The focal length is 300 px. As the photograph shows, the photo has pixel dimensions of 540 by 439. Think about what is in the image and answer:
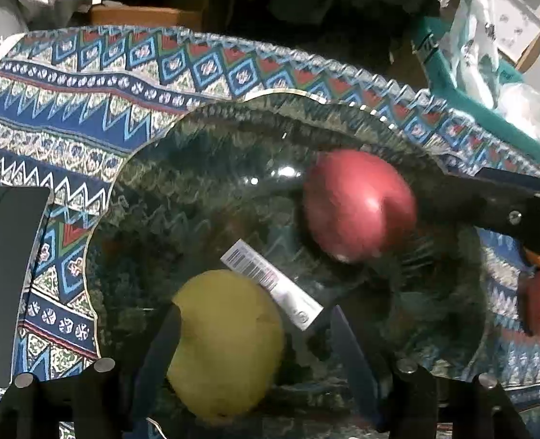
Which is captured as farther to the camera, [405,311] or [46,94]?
[46,94]

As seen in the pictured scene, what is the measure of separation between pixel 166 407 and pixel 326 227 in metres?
0.135

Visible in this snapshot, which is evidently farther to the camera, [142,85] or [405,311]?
[142,85]

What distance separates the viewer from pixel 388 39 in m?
0.500

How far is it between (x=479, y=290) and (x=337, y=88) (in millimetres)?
218

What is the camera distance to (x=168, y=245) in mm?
197

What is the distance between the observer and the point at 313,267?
20.0 cm

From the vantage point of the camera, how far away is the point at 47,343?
0.142 meters

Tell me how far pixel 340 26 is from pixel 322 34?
14.3cm

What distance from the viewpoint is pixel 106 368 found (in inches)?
2.62

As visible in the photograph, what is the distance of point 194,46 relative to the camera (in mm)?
253

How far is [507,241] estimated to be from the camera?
0.799 ft

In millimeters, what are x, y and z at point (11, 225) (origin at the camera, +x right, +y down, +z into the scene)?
(-200, 2, 165)

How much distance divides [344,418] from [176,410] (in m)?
0.107

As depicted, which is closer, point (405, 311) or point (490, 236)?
point (405, 311)

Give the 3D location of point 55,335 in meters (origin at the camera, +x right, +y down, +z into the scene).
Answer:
(-0.142, 0.076, 0.147)

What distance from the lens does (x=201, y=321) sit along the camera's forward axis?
12.3cm
